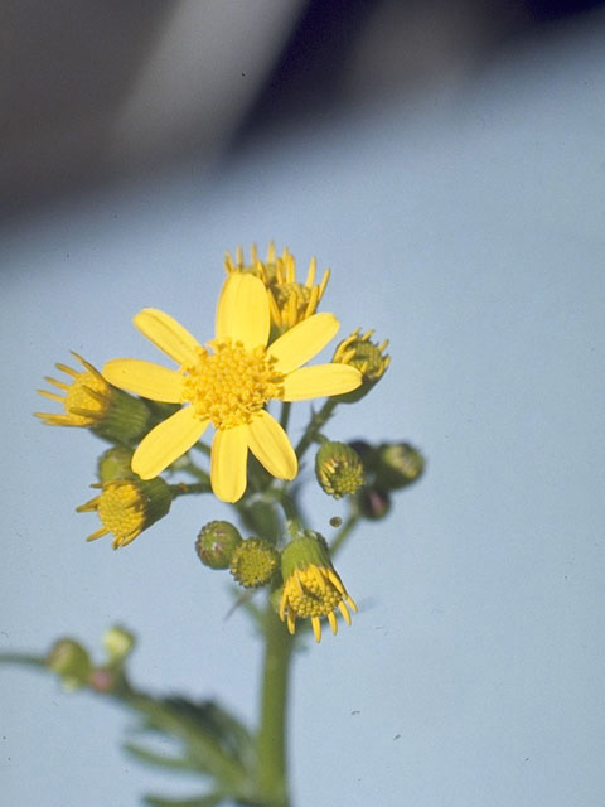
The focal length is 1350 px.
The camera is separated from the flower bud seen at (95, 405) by 12 centimetres.
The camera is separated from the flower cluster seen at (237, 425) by 12 centimetres.
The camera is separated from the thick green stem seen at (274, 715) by 13 centimetres.
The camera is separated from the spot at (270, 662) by 13 centimetres.
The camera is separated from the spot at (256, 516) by 13 centimetres.
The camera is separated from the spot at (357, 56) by 17 centimetres.
